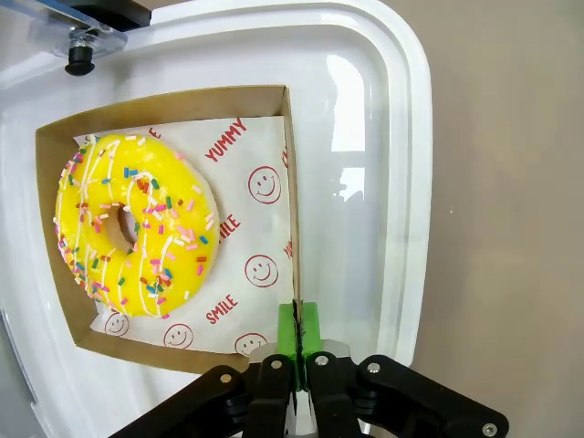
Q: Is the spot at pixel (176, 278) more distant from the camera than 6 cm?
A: Yes
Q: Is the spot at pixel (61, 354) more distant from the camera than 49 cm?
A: No
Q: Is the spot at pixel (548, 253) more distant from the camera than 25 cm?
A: No
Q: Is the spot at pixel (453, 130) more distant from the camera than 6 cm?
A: Yes
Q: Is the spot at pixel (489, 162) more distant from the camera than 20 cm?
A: No
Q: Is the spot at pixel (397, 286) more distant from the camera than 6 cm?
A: Yes
